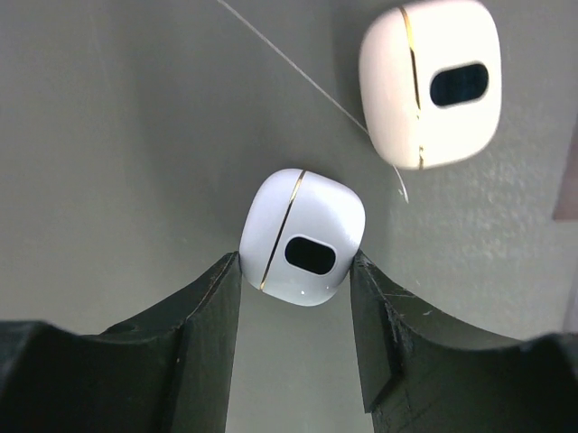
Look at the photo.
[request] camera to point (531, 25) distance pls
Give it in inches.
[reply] 4.9
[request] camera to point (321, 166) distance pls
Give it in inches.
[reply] 5.7
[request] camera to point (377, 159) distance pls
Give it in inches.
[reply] 5.6
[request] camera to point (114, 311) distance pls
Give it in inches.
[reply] 7.0
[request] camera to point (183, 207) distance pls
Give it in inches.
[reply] 6.1
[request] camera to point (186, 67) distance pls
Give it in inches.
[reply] 5.3
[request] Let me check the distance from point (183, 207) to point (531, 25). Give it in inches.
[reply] 5.9
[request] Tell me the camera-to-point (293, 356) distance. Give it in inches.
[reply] 7.2
